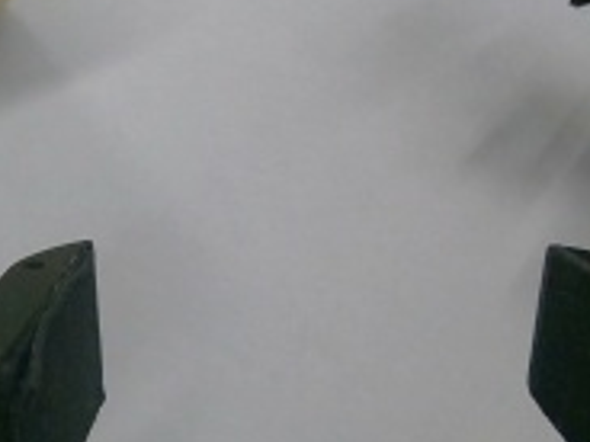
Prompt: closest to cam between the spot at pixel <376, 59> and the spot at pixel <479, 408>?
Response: spot at pixel <479, 408>

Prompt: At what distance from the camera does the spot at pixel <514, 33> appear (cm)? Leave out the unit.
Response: 41.7

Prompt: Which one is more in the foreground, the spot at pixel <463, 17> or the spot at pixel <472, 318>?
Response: spot at pixel <472, 318>

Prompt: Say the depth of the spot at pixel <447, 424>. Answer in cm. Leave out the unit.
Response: 22.3

